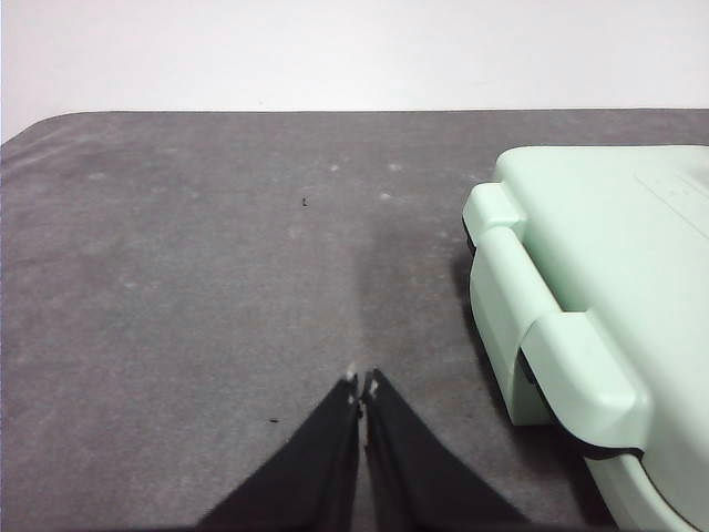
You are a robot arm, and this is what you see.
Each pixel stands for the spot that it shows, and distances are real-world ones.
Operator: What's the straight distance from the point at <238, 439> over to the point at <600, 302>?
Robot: 17.3 centimetres
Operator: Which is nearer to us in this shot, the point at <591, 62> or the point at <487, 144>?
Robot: the point at <487, 144>
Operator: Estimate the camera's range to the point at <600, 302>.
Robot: 20.0 centimetres
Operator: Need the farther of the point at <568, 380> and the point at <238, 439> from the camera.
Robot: the point at <238, 439>
